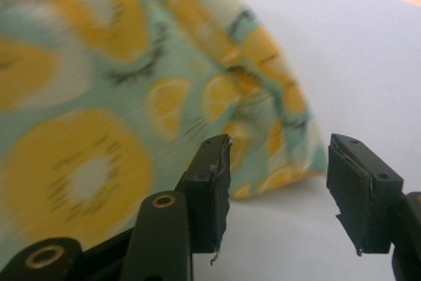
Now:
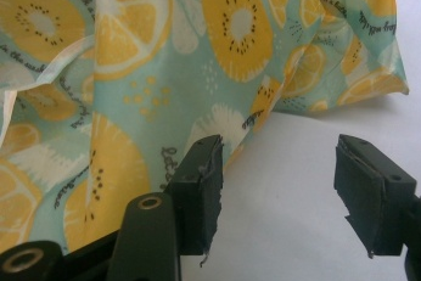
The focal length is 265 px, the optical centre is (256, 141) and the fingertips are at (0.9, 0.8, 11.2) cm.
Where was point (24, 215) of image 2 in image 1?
out of view
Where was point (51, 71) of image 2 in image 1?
out of view
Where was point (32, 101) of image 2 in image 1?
out of view
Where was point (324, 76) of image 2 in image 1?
[248, 154]
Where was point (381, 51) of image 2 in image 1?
[294, 147]
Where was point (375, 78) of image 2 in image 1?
[290, 173]
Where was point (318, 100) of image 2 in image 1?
[241, 184]
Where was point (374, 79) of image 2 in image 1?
[289, 174]
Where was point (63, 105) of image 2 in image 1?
out of view
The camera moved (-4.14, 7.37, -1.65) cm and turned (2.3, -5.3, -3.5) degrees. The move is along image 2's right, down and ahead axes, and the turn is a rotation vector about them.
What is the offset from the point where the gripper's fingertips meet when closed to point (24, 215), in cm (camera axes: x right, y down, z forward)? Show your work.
Match in image 1: out of view, so can't triangulate
Depth by eye ≈ 18.3 cm
Right of the camera ≈ -16.2 cm
Down from the camera ≈ 5.2 cm
From the fingertips = (right, down, depth) - fingertips = (-16.2, 5.2, 18.3) - (0.9, 0.8, 11.2) = (-17.1, 4.4, 7.1) cm
Would closing now pinch that exact spot? no
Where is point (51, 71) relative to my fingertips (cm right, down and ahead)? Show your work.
Match in image 1: out of view, so can't triangulate
Depth by eye ≈ 18.7 cm
Right of the camera ≈ -14.7 cm
Down from the camera ≈ -5.0 cm
From the fingertips = (right, down, depth) - fingertips = (-14.7, -5.0, 18.7) - (0.9, 0.8, 11.2) = (-15.6, -5.8, 7.5) cm
Would closing now pinch that exact spot? no
